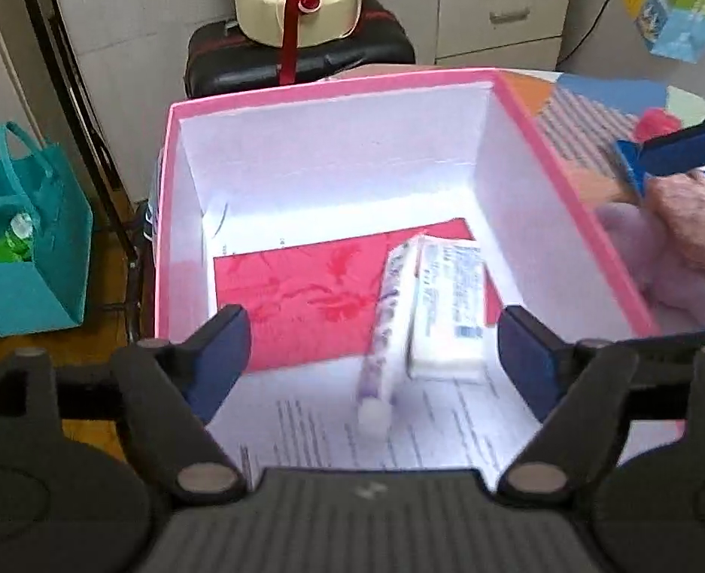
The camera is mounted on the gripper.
Is it more than 0.6 m from the camera to pixel (354, 396)? (yes/no)
no

Is it more than 0.11 m from the camera to the pink box near (566, 202)? (yes/no)
yes

Is it more than 0.4 m from the camera to pixel (278, 34)? (yes/no)
yes

